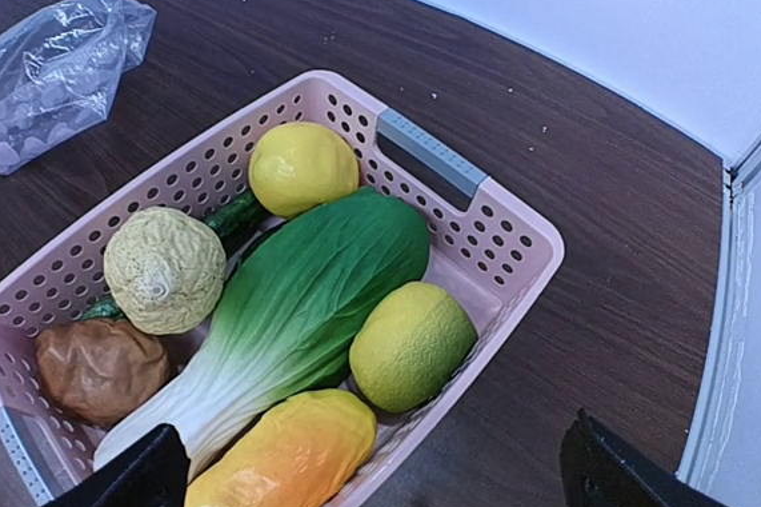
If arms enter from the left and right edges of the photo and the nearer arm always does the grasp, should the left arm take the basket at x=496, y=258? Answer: No.
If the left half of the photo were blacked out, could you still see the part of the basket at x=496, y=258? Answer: Yes.
